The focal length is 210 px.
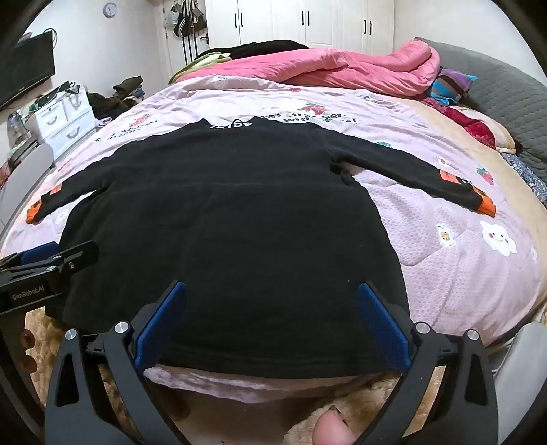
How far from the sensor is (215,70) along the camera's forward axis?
810 millimetres

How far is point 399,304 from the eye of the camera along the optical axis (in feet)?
0.453

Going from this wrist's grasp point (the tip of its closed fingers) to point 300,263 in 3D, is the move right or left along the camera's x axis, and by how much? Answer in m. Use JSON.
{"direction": "right", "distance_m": 0.023}

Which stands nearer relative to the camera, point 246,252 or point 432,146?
point 246,252

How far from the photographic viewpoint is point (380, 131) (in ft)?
1.319

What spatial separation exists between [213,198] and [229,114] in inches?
14.50

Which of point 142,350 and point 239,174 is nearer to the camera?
point 142,350

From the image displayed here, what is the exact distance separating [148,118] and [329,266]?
72.4 centimetres

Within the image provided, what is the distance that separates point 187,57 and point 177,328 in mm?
3648

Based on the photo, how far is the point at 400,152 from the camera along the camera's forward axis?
339mm

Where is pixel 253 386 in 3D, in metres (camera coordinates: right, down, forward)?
(-0.015, 0.136, 0.138)

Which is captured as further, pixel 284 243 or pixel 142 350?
pixel 284 243

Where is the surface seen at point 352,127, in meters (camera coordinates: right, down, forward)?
(0.183, -0.220, 0.413)

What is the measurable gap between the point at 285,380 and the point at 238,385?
0.041 m

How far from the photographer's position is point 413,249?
0.568 feet

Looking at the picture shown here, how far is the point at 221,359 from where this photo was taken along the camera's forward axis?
137 mm

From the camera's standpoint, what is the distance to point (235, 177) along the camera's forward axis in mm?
275

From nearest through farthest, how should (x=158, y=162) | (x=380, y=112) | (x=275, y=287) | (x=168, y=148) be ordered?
(x=275, y=287), (x=158, y=162), (x=168, y=148), (x=380, y=112)

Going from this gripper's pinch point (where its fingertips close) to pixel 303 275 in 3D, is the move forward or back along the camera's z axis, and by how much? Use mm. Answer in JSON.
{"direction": "forward", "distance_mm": 42}

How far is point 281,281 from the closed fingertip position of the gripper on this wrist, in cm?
4.1

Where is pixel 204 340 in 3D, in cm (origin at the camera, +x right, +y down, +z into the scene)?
(-5.4, 9.2, 14.2)

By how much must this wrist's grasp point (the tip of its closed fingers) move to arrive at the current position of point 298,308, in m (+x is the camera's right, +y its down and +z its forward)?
(0.020, 0.029, 0.024)

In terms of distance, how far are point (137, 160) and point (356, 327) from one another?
42.4cm

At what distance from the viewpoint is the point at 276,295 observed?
0.162m

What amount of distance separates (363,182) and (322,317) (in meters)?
0.195

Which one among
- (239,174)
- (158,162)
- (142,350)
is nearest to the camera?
(142,350)

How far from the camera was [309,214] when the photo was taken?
211 millimetres
